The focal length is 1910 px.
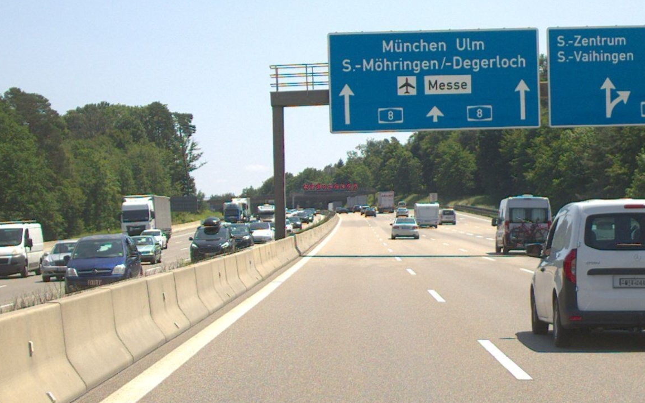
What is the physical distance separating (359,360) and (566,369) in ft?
8.15

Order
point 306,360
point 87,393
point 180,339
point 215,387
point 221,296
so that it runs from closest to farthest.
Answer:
point 87,393
point 215,387
point 306,360
point 180,339
point 221,296

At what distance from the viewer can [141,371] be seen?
18.9 metres

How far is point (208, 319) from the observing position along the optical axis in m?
27.4

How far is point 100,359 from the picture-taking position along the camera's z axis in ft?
57.7

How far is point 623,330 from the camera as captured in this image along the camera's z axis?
69.7ft

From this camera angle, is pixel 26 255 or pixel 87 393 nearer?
pixel 87 393

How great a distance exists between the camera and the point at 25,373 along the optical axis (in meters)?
14.2

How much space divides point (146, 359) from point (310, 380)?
9.29 feet

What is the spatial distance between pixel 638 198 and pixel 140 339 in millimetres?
5791

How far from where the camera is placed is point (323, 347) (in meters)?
22.8

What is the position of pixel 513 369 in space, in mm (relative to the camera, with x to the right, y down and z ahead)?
(1927, 1682, 19207)

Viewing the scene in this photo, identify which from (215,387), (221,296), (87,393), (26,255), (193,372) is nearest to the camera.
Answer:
(87,393)

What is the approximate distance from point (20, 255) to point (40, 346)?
205 ft

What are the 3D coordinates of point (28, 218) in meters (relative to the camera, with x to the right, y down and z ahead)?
(-12.03, 0.69, 78.83)

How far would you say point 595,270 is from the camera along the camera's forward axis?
21.4 metres

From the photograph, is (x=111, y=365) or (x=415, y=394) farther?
(x=111, y=365)

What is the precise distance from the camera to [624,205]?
21.4 metres

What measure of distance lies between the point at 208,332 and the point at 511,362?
6357 mm

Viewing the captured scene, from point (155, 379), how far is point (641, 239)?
614 cm

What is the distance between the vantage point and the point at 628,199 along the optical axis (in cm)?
2136

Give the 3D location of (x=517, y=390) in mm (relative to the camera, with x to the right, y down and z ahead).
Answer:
(1742, 1678, 16998)

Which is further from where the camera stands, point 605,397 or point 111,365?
point 111,365
